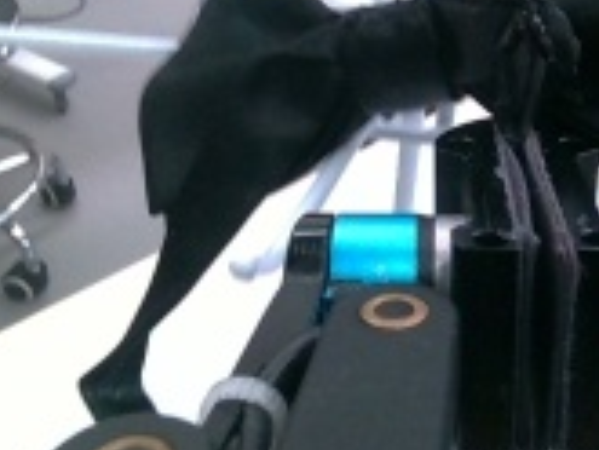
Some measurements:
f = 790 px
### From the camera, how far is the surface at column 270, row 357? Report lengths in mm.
76mm

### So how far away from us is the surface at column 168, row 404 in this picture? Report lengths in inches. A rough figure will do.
14in

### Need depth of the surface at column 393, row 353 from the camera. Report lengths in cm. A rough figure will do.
7cm

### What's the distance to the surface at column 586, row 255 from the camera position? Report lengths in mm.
78mm

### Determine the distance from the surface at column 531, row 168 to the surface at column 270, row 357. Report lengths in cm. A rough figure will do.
4cm

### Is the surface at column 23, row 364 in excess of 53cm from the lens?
no

